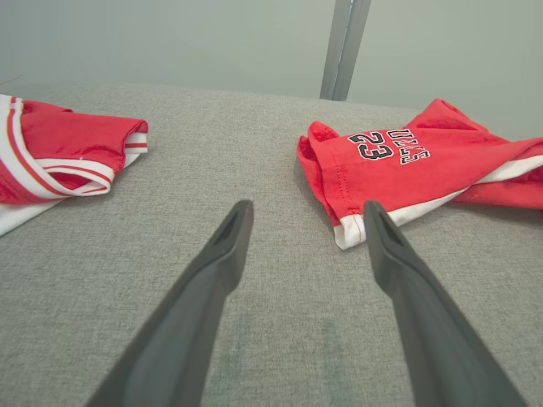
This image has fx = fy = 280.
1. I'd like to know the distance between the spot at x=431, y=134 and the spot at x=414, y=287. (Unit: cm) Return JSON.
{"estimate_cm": 21.5}
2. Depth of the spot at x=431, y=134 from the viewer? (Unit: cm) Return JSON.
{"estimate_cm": 23.3}
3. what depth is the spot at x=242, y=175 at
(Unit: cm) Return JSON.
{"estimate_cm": 23.1}
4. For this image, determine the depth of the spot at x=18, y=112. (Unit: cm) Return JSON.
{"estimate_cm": 22.3}
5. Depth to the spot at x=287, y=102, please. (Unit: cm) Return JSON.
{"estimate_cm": 35.6}
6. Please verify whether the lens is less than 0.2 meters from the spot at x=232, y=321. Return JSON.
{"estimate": true}
